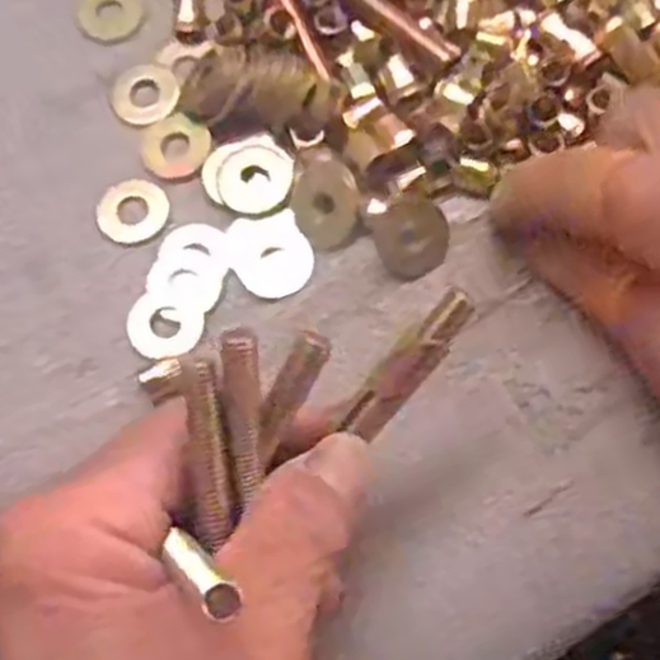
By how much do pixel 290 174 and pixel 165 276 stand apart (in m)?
0.045

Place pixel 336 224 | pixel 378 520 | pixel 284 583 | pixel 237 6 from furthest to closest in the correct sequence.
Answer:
pixel 237 6, pixel 336 224, pixel 378 520, pixel 284 583

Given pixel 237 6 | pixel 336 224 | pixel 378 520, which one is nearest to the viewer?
pixel 378 520

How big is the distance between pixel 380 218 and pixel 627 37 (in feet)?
0.278

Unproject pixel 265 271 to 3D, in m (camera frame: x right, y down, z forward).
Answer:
(-0.018, -0.016, 0.274)

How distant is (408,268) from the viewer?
27.1 centimetres

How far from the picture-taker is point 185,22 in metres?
0.302

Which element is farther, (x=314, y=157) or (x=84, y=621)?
(x=314, y=157)

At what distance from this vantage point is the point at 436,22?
0.963 ft

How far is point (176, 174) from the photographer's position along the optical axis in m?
0.290

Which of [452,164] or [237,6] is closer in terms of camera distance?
[452,164]

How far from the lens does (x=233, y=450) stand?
0.655ft

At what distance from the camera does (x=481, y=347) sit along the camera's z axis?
26.3 cm

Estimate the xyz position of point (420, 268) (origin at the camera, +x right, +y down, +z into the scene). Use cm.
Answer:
(2.5, -1.6, 27.1)

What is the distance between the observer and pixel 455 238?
0.274 meters

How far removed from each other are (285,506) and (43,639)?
51mm

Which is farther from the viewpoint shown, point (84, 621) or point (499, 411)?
point (499, 411)

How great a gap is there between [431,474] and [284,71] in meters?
0.121

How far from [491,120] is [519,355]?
0.067 meters

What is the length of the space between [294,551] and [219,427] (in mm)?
31

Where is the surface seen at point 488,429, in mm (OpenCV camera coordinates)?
(41, 26, 254)

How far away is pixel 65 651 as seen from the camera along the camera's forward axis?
0.175 meters

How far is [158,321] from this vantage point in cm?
27.3
